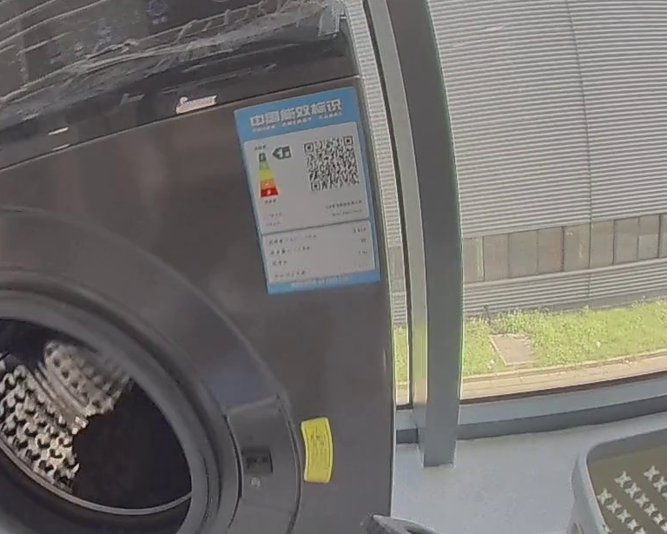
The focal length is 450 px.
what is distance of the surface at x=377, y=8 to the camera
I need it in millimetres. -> 731 millimetres
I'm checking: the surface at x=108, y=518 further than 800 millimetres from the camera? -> No
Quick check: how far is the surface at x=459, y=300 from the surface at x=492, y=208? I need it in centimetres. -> 19.0 centimetres
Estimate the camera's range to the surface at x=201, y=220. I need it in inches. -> 10.2 inches
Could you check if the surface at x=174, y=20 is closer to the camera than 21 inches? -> Yes
